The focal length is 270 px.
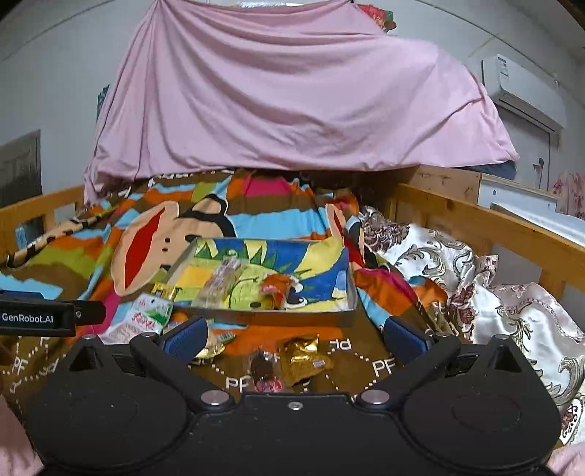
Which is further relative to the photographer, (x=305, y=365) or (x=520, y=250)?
(x=520, y=250)

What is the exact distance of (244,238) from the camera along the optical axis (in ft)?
2.226

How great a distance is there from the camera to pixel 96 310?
0.162 m

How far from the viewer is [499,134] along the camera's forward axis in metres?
0.615

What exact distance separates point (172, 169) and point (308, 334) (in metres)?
0.753

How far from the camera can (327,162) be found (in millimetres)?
787

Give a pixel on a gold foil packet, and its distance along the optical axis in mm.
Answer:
[303,357], 332 mm

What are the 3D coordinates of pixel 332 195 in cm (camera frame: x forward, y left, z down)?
(82.9, -11.3, -17.5)

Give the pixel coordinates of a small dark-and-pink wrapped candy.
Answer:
(265, 374)

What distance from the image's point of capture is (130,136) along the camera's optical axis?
84.6cm

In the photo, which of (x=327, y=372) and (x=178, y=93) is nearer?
(x=327, y=372)

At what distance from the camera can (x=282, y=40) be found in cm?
73.0

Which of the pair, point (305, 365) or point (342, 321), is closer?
point (305, 365)

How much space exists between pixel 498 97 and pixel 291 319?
1.617m

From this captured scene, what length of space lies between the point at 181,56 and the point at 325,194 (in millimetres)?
809

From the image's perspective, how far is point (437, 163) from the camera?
69.6 cm

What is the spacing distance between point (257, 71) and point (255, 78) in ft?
0.104

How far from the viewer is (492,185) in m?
0.483

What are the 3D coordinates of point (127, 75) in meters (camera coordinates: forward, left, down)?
(0.795, 0.698, -0.731)
